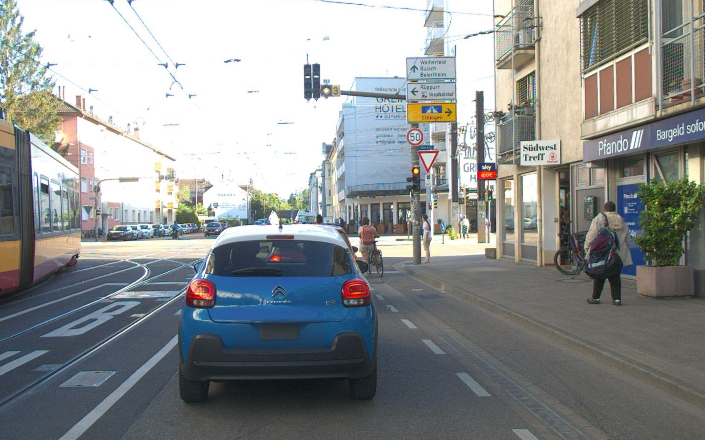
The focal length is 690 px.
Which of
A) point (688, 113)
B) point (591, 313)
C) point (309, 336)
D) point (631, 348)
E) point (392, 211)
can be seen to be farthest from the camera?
point (392, 211)

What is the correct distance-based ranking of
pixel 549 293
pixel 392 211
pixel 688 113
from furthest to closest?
pixel 392 211, pixel 549 293, pixel 688 113

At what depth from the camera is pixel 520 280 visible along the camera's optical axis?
15.3 metres

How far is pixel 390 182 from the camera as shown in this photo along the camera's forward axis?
74.3 metres

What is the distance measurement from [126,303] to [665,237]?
967 cm

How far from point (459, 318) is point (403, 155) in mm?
64090

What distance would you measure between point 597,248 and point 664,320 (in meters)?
1.91

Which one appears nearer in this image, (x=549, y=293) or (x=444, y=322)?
(x=444, y=322)

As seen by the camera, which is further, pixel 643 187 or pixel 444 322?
pixel 643 187

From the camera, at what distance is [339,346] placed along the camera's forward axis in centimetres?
557

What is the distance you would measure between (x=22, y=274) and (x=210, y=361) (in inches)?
355

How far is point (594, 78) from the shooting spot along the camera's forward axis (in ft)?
46.8

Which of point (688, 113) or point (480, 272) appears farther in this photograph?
point (480, 272)

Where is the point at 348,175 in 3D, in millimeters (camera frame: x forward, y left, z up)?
(74159, 497, 4604)

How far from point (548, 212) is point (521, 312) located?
880 cm

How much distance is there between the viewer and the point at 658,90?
38.6 ft

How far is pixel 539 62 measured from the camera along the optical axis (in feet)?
62.4

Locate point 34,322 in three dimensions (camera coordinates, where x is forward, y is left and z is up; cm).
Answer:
(1075, 494, -153)

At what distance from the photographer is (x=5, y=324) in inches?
414

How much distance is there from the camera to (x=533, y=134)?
63.0ft

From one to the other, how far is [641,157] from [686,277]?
4084 millimetres

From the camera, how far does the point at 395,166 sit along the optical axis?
74401 mm

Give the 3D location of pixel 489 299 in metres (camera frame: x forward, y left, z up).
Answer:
(12.40, -2.46, -1.36)
